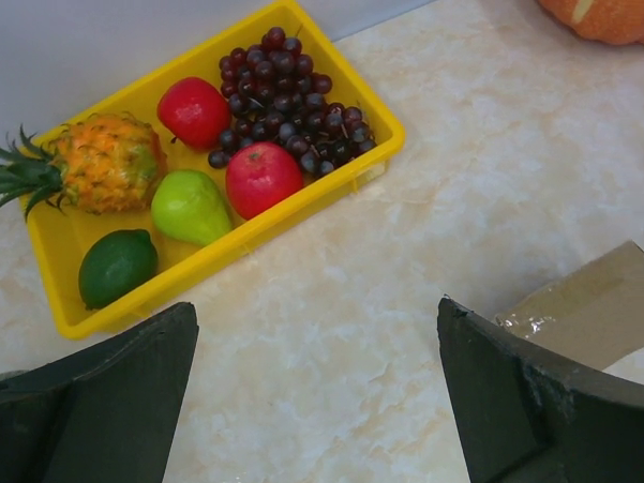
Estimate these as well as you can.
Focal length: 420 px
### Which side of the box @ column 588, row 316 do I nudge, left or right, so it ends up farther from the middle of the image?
left

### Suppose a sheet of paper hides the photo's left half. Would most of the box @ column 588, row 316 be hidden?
no

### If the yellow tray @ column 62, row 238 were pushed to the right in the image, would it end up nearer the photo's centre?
yes

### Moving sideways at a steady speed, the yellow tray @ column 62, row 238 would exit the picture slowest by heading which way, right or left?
right

